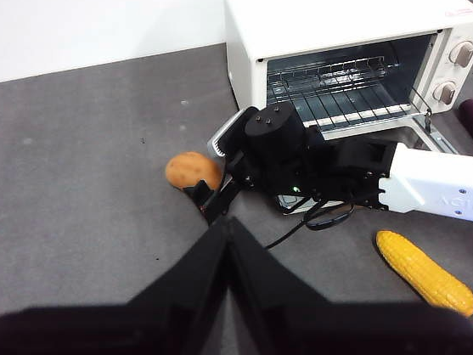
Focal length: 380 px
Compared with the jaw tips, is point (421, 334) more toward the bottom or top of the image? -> bottom
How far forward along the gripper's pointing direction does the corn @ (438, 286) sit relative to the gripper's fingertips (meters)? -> 0.269
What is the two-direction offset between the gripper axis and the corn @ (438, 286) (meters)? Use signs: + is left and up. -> -0.249, -0.239
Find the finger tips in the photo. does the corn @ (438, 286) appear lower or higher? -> lower
